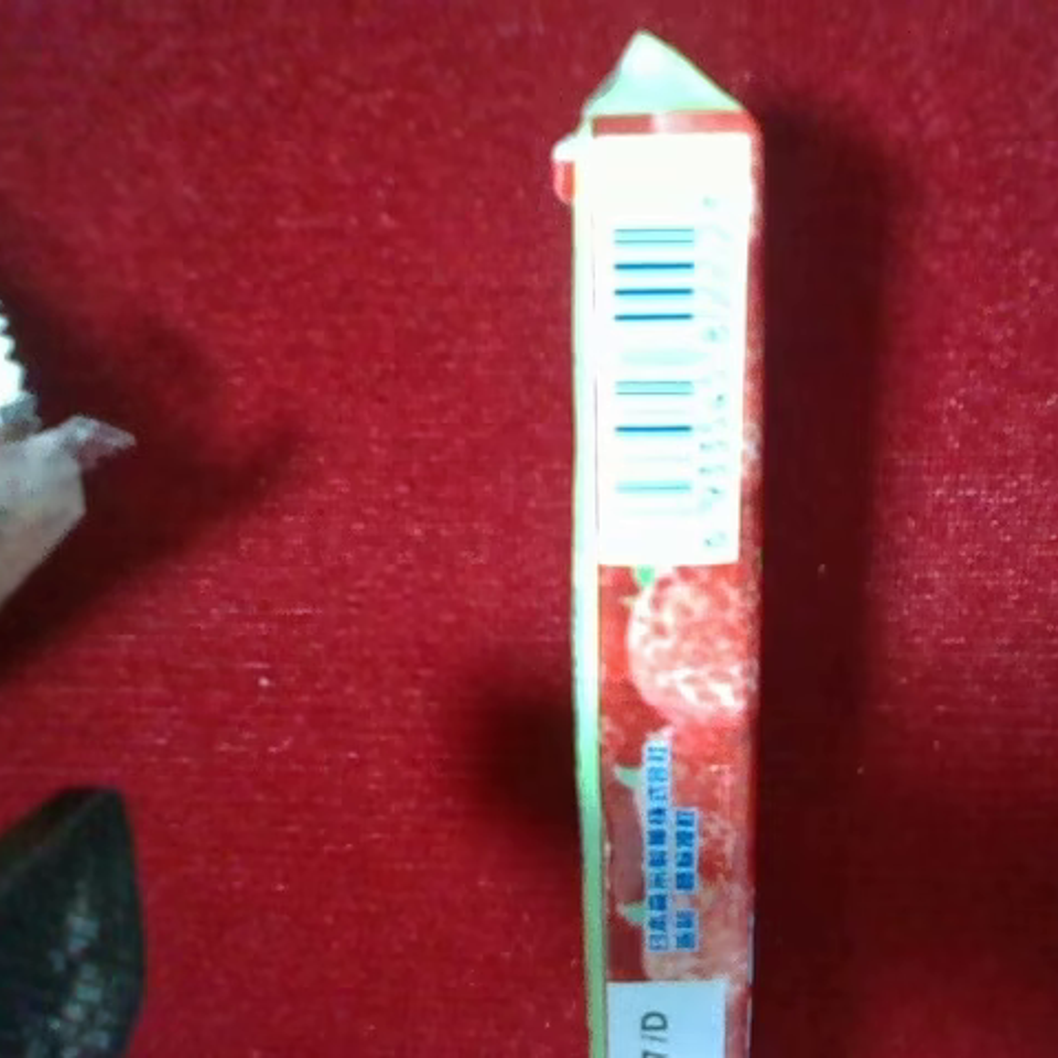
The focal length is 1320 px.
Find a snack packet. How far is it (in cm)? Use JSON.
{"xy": [657, 175], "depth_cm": 11.1}
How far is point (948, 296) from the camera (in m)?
0.143
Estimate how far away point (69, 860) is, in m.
0.099
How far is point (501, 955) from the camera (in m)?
0.178
